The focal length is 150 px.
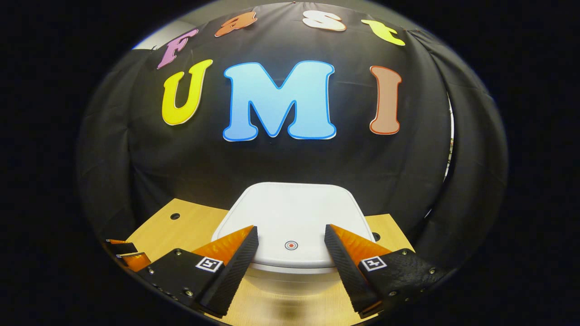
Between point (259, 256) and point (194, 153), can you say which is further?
point (194, 153)

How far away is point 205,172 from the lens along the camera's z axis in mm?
503

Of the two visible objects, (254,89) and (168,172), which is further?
(168,172)

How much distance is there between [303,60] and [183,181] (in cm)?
73.7

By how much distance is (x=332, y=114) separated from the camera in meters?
0.388

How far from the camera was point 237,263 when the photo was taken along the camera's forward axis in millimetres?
77

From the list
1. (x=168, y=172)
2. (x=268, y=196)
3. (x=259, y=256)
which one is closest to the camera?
(x=259, y=256)

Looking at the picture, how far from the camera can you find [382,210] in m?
0.527

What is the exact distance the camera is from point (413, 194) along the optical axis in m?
0.460

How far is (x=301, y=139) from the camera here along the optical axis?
42.2 centimetres

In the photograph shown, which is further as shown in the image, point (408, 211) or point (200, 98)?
point (408, 211)

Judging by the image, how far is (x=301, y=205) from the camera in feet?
0.724

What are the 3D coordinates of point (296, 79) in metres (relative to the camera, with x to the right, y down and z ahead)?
(0.016, -0.289, 0.345)

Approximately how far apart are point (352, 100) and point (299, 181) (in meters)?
0.349

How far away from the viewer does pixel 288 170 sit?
18.53 inches

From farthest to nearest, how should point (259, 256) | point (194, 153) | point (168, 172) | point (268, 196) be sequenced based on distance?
point (168, 172), point (194, 153), point (268, 196), point (259, 256)

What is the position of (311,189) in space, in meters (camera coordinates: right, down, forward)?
(0.040, 0.047, 0.269)

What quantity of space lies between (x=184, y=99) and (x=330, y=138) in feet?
1.860

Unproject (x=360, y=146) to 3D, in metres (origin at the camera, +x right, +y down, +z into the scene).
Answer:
(0.231, -0.080, 0.436)

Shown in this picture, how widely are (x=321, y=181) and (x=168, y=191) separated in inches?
31.06

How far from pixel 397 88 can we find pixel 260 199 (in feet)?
1.931

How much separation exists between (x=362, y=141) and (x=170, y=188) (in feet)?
3.013

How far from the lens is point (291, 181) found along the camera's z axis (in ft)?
1.598
